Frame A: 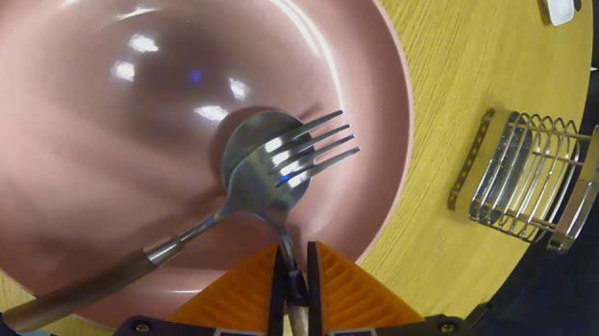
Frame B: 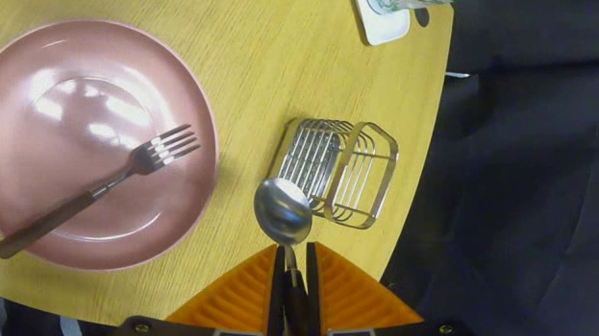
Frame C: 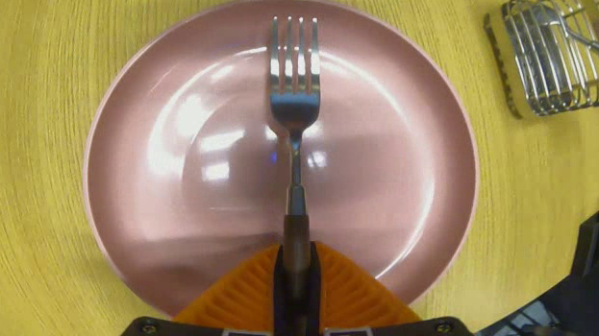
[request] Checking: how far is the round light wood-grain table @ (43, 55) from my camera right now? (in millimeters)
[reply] Roughly 145 mm.
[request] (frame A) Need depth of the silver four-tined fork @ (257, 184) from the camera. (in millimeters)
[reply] Roughly 139 mm.
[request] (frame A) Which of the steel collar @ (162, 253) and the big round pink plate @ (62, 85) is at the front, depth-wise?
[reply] The big round pink plate.
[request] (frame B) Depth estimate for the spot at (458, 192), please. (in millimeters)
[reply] Roughly 822 mm.
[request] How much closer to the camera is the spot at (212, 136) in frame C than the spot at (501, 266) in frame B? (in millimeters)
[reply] 566 mm.
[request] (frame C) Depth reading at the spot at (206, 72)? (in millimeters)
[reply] Roughly 156 mm.
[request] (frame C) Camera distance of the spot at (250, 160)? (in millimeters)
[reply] Roughly 164 mm.
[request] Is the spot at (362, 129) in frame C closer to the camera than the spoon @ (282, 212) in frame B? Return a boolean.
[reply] False
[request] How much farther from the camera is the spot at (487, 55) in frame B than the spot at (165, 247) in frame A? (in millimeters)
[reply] 575 mm.
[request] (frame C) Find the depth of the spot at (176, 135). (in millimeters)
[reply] Roughly 157 mm.
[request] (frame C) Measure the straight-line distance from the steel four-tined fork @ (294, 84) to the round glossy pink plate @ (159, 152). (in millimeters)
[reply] Roughly 82 mm.
